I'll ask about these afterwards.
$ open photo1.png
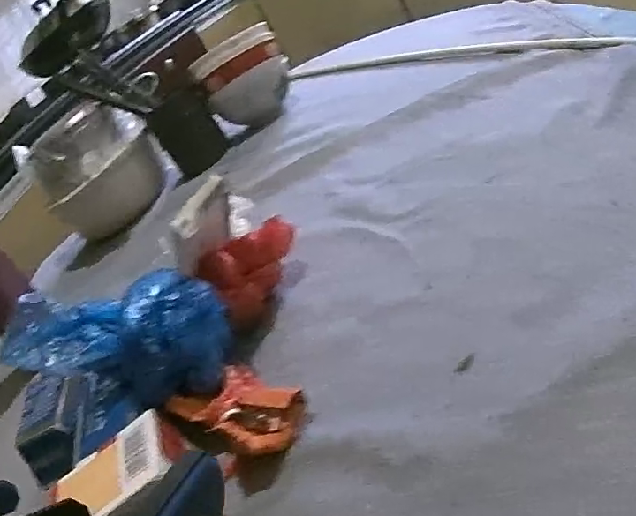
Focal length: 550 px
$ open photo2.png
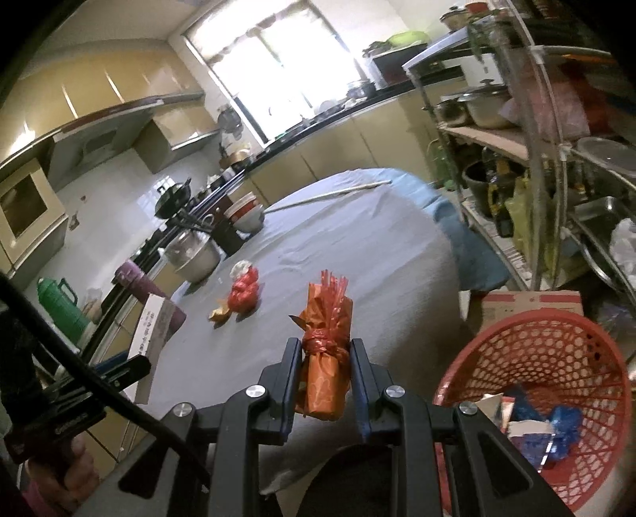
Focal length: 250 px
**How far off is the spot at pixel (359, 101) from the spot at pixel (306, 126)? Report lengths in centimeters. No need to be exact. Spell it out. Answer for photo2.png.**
fifty-one centimetres

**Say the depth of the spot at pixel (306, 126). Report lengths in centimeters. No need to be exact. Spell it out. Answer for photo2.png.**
one hundred sixty-four centimetres

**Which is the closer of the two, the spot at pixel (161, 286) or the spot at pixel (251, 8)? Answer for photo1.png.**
the spot at pixel (161, 286)

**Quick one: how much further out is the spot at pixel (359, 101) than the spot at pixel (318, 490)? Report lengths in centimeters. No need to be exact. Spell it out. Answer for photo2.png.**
one hundred nine centimetres

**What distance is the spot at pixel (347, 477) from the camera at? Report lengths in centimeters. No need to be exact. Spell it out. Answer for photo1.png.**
twenty-two centimetres

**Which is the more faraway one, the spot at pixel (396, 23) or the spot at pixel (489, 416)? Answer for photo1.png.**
the spot at pixel (396, 23)

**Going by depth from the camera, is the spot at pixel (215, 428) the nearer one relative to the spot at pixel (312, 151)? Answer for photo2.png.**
yes

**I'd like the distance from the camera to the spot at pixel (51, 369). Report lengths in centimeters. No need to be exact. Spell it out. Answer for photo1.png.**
twenty-seven centimetres

